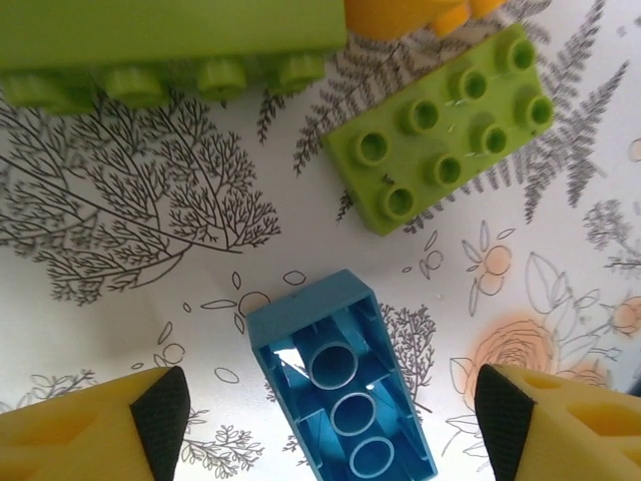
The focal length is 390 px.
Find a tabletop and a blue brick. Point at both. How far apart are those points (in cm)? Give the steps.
Tabletop: pixel (130, 261), depth ≈ 10.0 cm
Blue brick: pixel (341, 391), depth ≈ 10.2 cm
Offset across the image ≈ 6.4 cm
Depth offset = 10.2 − 10.0 = 0.2 cm
Total distance = √(offset across the image² + depth offset²) = √(6.4² + 0.2²) = 6.4 cm
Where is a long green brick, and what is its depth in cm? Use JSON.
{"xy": [170, 45], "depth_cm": 6.5}
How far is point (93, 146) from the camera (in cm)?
9.2
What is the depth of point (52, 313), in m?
0.097
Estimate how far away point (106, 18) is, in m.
0.062
